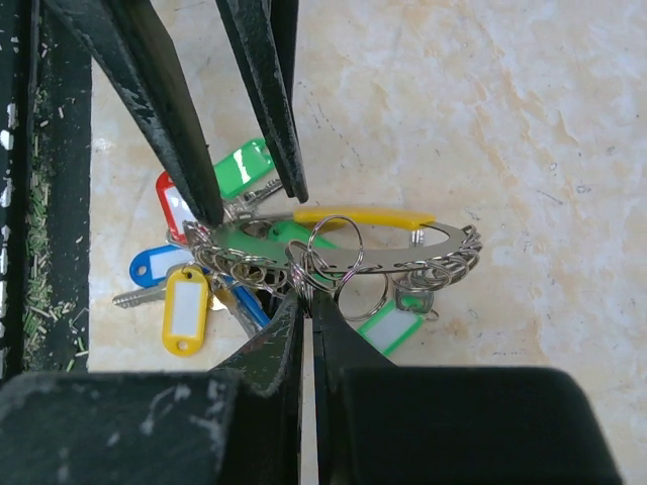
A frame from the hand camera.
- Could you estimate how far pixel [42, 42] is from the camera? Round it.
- around 26 cm
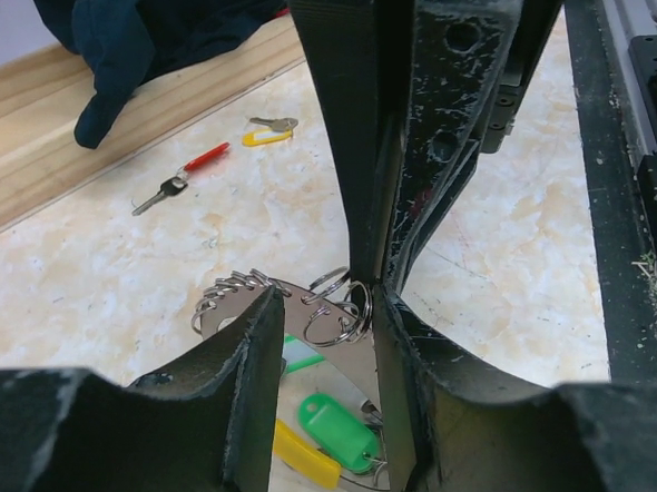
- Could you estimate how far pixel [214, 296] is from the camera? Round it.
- around 18 cm
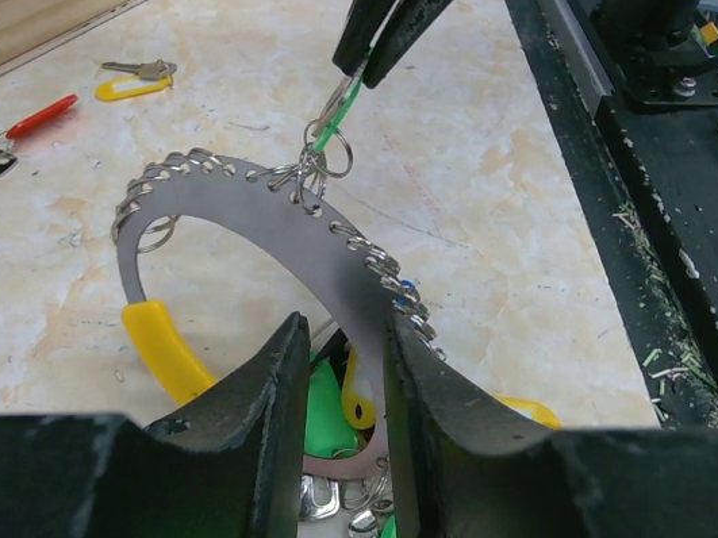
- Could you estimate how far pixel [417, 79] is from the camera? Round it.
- around 36 cm
